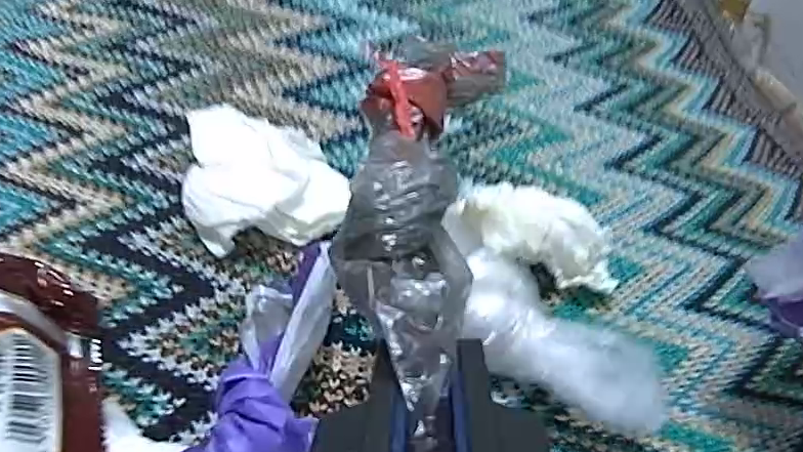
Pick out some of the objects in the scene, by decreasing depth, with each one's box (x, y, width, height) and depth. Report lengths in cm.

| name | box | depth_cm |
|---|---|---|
| crumpled white tissue | [182, 105, 167, 152] | 23.0 |
| crumpled white tissue | [447, 183, 170, 111] | 22.2 |
| clear plastic bag | [462, 246, 204, 190] | 18.5 |

